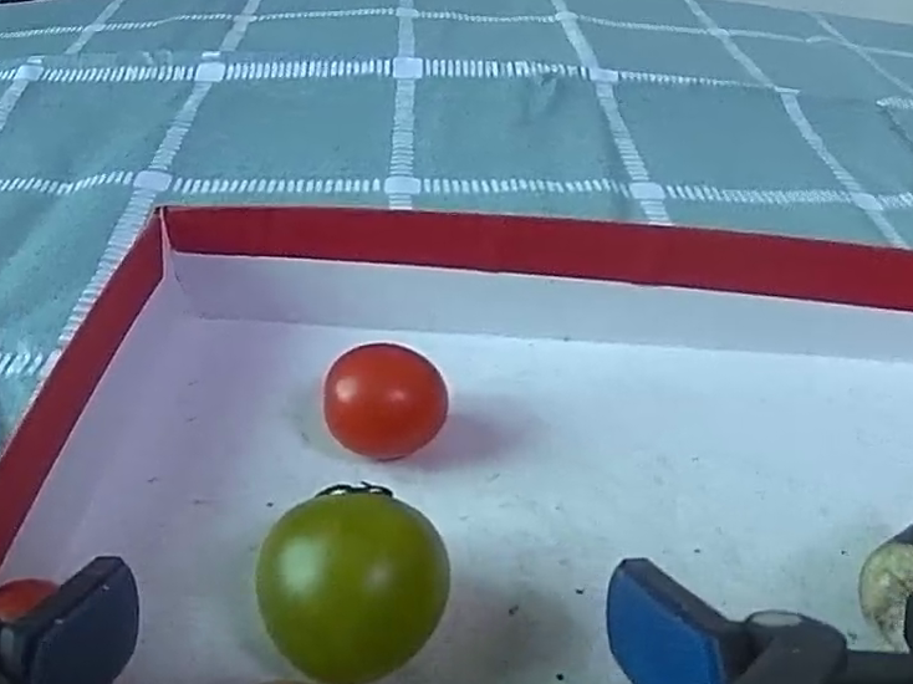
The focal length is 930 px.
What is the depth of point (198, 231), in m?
0.247
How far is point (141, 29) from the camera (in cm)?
48.5
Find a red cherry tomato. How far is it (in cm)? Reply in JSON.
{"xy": [382, 393], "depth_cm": 20.3}
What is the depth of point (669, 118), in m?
0.380
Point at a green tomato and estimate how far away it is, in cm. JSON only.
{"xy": [353, 567], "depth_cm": 15.3}
